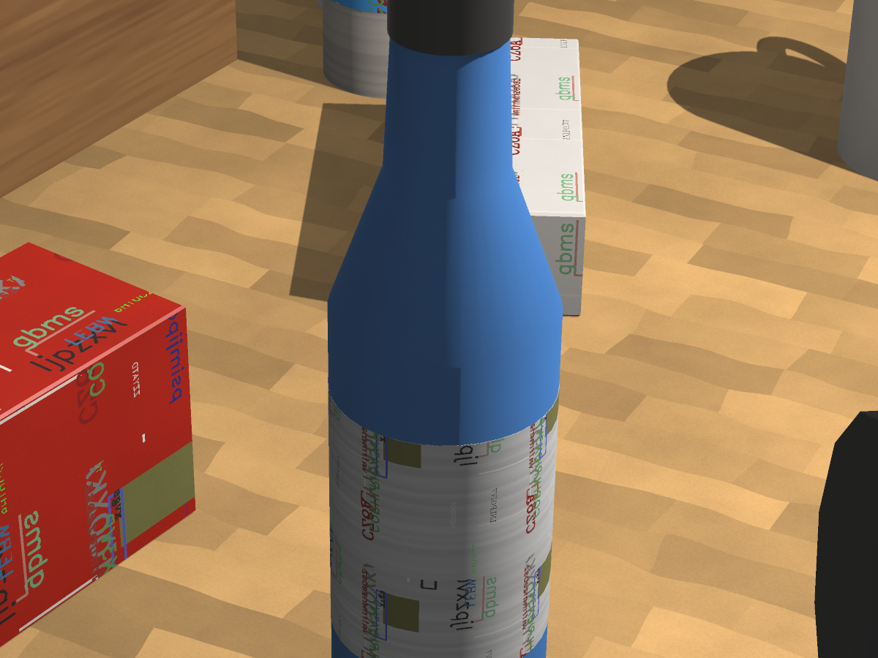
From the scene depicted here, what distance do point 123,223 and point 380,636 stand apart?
34.1cm

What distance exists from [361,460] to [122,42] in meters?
0.424

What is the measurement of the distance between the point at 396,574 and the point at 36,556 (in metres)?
0.138

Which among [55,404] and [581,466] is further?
[581,466]

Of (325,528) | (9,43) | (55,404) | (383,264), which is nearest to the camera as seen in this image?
(383,264)

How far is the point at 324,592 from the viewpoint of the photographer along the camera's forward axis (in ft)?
2.349

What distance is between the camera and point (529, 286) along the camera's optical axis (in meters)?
0.575

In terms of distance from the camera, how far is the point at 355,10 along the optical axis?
0.998m

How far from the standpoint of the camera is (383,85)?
1.013 meters

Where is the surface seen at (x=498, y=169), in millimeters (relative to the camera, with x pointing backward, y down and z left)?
(-563, -38, -14)

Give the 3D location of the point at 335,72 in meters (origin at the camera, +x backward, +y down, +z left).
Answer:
(-1.022, -0.113, 0.045)

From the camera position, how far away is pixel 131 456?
28.06 inches

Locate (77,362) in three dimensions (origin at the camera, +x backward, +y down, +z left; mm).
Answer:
(-681, 10, 106)

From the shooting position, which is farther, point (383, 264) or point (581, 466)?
point (581, 466)

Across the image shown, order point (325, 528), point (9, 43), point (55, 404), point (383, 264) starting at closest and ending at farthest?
point (383, 264) → point (55, 404) → point (325, 528) → point (9, 43)

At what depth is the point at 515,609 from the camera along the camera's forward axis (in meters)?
0.616

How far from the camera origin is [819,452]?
78.6 centimetres

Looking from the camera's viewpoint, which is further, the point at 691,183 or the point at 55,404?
the point at 691,183

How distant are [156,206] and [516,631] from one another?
1.178 ft

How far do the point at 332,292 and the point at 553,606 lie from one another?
0.165 meters

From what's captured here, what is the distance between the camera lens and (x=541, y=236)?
84.2 centimetres

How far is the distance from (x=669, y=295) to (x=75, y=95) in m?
0.262

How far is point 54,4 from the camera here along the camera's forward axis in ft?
3.038
